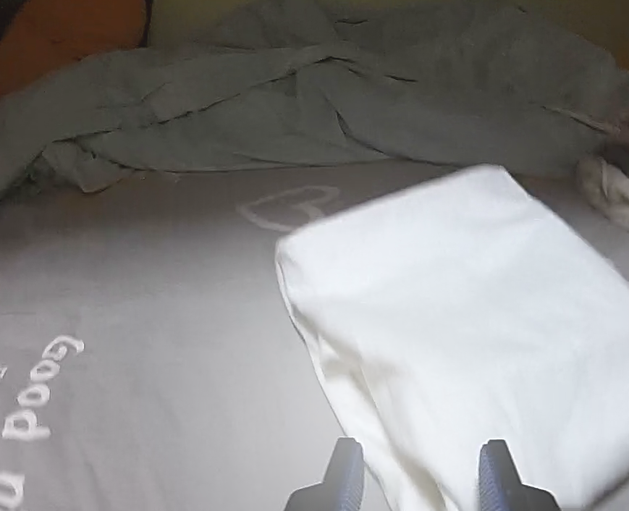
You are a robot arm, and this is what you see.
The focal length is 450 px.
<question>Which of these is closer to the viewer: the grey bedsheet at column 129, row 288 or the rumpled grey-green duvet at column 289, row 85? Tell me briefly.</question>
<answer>Looks like the grey bedsheet.</answer>
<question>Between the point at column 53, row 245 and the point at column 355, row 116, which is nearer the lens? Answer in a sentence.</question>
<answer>The point at column 53, row 245 is nearer the lens.</answer>
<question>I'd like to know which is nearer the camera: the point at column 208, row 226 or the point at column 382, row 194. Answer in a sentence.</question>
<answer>It looks like the point at column 208, row 226 is nearer.</answer>
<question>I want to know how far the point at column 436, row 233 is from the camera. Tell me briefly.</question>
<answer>Roughly 10.7 inches.</answer>
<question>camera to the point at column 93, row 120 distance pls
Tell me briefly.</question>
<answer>26.9 inches, roughly.</answer>
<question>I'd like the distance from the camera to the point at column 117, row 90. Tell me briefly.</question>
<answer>Around 28.2 inches.</answer>
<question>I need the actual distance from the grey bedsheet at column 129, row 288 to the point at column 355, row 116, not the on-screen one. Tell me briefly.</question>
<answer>Looks like 17.8 inches.</answer>
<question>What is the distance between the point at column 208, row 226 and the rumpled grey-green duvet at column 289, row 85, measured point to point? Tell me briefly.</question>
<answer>Looks like 15.3 inches.</answer>
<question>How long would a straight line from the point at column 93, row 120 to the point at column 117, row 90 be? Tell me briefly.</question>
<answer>Roughly 3.0 inches.</answer>
